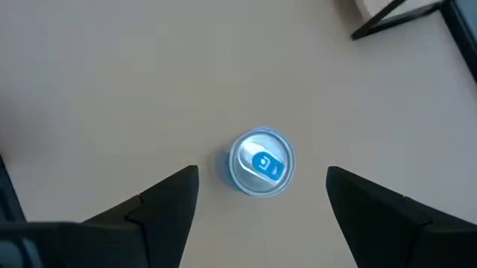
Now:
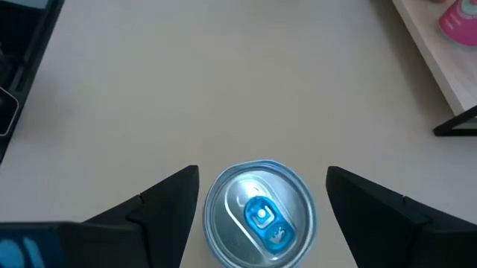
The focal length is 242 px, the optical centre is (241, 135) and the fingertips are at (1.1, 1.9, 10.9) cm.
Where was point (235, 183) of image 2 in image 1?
[243, 148]
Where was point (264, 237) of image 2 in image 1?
[268, 172]
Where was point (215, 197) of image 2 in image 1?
[233, 157]
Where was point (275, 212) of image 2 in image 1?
[270, 158]
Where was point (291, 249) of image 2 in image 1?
[285, 175]
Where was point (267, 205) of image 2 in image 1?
[264, 156]
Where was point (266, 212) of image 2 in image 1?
[265, 159]
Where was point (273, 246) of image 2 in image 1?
[273, 176]
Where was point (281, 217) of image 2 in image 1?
[274, 159]
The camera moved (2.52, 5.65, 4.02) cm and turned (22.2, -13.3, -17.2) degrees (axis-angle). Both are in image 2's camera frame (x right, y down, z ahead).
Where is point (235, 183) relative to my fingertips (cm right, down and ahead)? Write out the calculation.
In image 1: (243, 148)
Lens distortion: small
Corrected for the turn = (243, 148) rotated by (-22.2, 13.3, 17.2) degrees = (283, 259)
Parallax in y = 259 − 183 = 76 px
Pixels from centre = 259 − 135 = 124 px
Depth = (focal length × move down − pixels from centre × move ahead) ÷ parallax = (242 × 5.65 − 124 × 4.02) ÷ 76 = (1367.3 − 498.48) ÷ 76 = 868.82 ÷ 76 = 11.4 cm
Right of the camera = (x − centre x) × depth ÷ focal length = (235 − 241) × 11.4 ÷ 242 = -0.3 cm
Down from the camera = (y − centre y) × depth ÷ focal length = (183 − 135) × 11.4 ÷ 242 = 2.3 cm
From the fingertips = (right, down, depth) − fingertips = (-0.3, 2.3, 11.4) − (1.1, 1.9, 10.9) = (-1.4, 0.4, 0.5) cm
Between the fingers? yes
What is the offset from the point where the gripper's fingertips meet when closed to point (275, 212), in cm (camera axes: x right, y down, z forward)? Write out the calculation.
In image 1: (270, 158)
Lens distortion: small
Corrected for the turn = (270, 158) rotated by (-22.2, 13.3, 17.2) degrees = (312, 284)
Parallax in y = 284 − 212 = 72 px
Pixels from centre = 284 − 135 = 149 px
Depth = (focal length × move down − pixels from centre × move ahead) ÷ parallax = (242 × 5.65 − 149 × 4.02) ÷ 72 = (1367.3 − 598.98) ÷ 72 = 768.32 ÷ 72 = 10.7 cm
Right of the camera = (x − centre x) × depth ÷ focal length = (275 − 241) × 10.7 ÷ 242 = 1.5 cm
Down from the camera = (y − centre y) × depth ÷ focal length = (212 − 135) × 10.7 ÷ 242 = 3.4 cm
From the fingertips = (right, down, depth) − fingertips = (1.5, 3.4, 10.7) − (1.1, 1.9, 10.9) = (0.4, 1.5, -0.2) cm
Between the fingers? maybe
